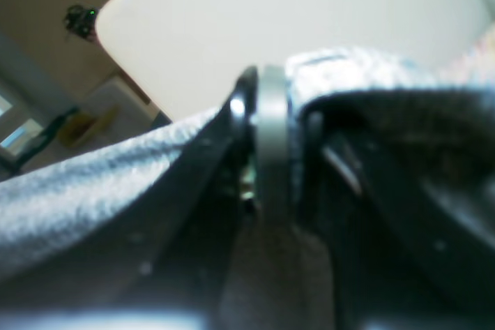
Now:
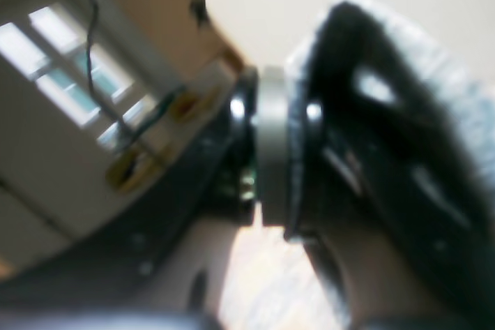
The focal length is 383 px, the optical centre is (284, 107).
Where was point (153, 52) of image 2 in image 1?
[35, 71]
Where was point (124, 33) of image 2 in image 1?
out of view
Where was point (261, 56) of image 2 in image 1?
[154, 83]
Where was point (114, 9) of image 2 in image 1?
out of view
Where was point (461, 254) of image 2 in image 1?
on the gripper
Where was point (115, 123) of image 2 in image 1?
out of view
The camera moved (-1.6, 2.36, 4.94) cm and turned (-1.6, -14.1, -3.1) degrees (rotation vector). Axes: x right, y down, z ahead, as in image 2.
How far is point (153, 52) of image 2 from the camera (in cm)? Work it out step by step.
In image 1: (35, 71)
Lens distortion: small
With the camera's turn undone = (35, 71) rotated by (1.6, 14.1, 3.1) degrees = (154, 55)
Parallax in y = 55 - 52 = 3 px, too small to triangulate
Estimated depth ≈ 392.7 cm
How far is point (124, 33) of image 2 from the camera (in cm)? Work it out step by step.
In image 1: out of view, so can't triangulate
Estimated depth ≈ 383.6 cm
